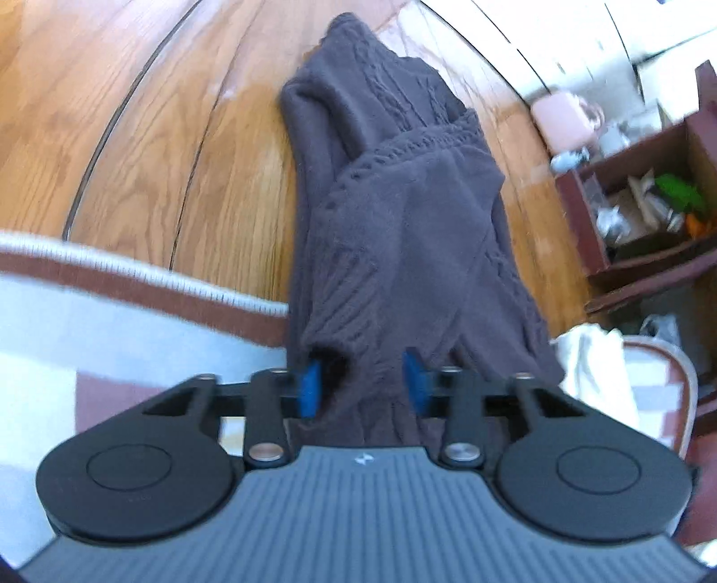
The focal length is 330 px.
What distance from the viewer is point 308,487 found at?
0.193ft

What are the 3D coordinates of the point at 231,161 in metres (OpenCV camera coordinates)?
(-0.106, -0.108, 0.246)

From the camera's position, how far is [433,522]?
1.94 inches

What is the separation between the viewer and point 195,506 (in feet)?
0.158

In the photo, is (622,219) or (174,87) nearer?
(174,87)

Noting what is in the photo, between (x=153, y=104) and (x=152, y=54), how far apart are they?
2.99 inches

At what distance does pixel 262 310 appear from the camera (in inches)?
8.68

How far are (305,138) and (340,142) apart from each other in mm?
33

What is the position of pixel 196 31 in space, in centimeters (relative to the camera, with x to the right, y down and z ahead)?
(-18.2, -28.9, 25.2)

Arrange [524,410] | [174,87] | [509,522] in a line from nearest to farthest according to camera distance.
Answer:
[509,522] < [524,410] < [174,87]

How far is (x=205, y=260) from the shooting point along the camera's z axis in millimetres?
211

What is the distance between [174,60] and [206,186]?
0.517ft

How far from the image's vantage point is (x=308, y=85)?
0.946 feet

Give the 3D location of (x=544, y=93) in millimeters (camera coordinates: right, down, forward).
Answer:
(753, -821, 1049)

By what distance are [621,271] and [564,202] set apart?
298 mm

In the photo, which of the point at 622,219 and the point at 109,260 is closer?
the point at 109,260

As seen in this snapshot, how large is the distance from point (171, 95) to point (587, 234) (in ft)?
3.522

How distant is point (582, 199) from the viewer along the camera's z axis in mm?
876

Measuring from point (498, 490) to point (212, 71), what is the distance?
14.61 inches

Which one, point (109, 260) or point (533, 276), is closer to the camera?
point (109, 260)

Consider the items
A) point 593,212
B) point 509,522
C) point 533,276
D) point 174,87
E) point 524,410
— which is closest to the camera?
point 509,522

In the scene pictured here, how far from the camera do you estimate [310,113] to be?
0.937ft

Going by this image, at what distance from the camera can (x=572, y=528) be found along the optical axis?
0.041m
